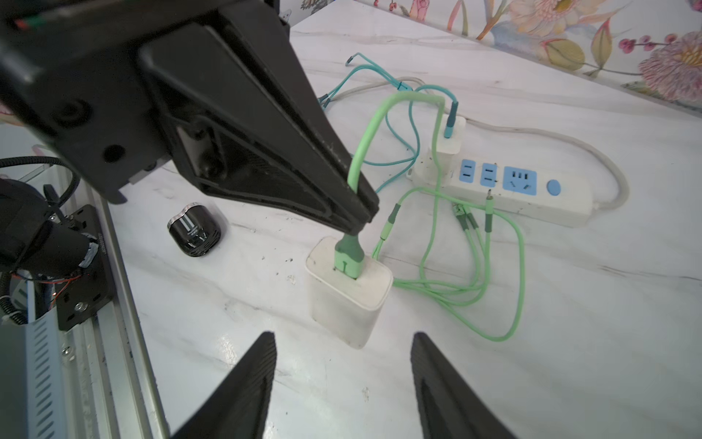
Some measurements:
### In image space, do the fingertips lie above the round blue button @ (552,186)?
No

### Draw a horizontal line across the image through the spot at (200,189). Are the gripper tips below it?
Yes

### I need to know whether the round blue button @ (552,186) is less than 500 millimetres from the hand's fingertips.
Yes

